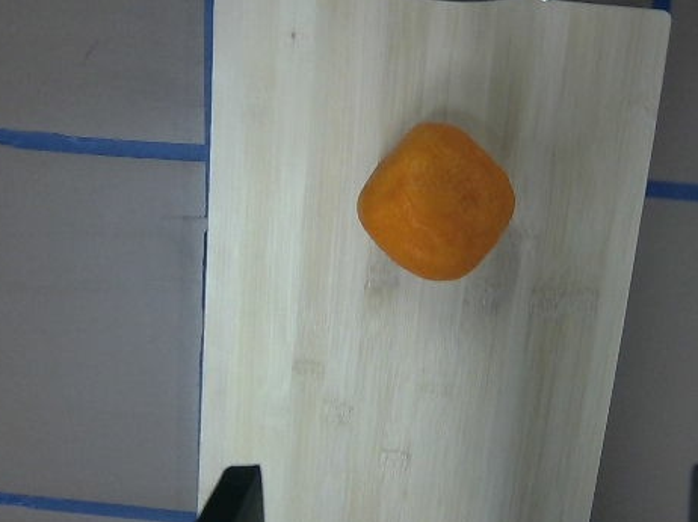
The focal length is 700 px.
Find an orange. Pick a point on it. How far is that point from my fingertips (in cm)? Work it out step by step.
Where the fingertips would meet: at (470, 483), depth ≈ 16.0 cm
Orange: at (437, 199), depth ≈ 31.8 cm
Forward = object depth − fingertip depth = 31.8 − 16.0 = 15.8 cm
Right of the fingertips ≈ -0.3 cm
Down from the fingertips ≈ -7.2 cm
Distance = √(forward² + right² + down²) = √(15.8² + (-0.3)² + (-7.2)²) = 17.4 cm
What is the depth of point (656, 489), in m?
0.44
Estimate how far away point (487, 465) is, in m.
0.42
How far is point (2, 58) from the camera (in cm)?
39.0
